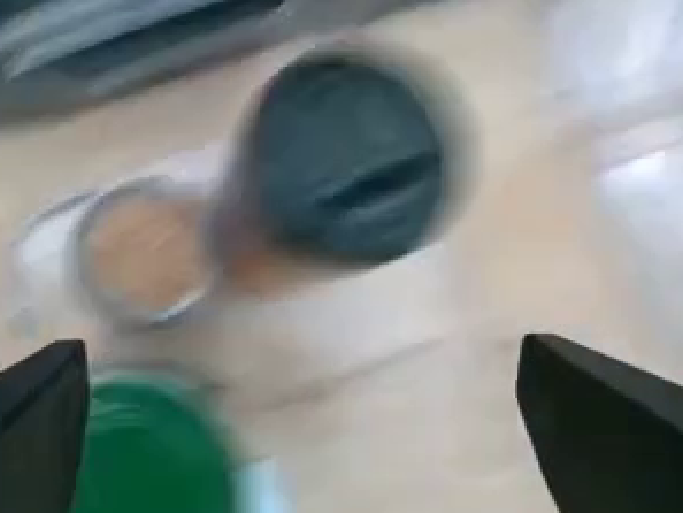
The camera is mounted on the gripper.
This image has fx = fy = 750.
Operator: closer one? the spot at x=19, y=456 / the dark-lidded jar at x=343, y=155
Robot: Should be the spot at x=19, y=456.
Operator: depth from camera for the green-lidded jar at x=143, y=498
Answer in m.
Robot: I'd estimate 0.124 m.
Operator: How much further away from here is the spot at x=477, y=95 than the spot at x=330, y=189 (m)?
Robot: The spot at x=477, y=95 is farther by 0.128 m.
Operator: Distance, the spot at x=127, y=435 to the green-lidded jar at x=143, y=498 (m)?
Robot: I'd say 0.011 m.
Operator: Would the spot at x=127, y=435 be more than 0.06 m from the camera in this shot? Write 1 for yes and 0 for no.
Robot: 1
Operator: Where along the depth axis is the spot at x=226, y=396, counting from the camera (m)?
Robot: 0.237 m, roughly.
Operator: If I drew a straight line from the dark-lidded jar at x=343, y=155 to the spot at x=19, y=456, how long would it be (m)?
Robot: The distance is about 0.081 m.
